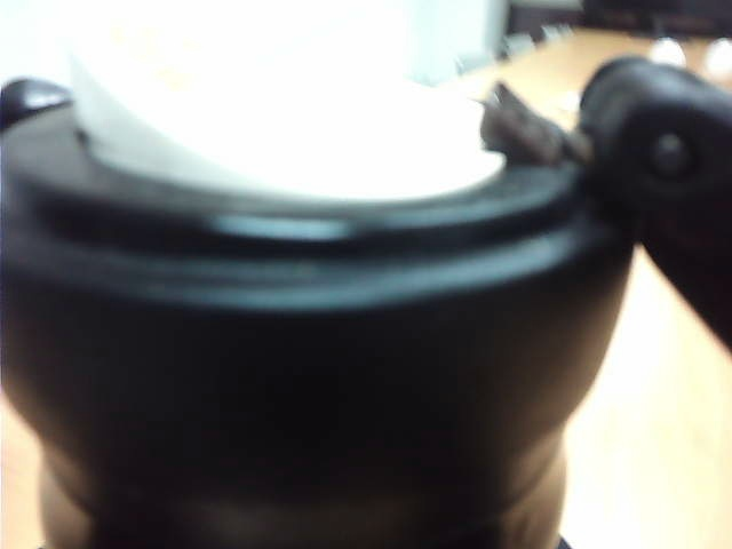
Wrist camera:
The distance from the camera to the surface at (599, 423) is 0.379 meters.
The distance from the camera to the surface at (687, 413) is 0.394 meters.
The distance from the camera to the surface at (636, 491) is 0.327 meters.
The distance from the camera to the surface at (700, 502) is 0.321 meters.
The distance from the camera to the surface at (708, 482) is 0.336 meters.
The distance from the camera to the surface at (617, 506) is 0.316 meters.
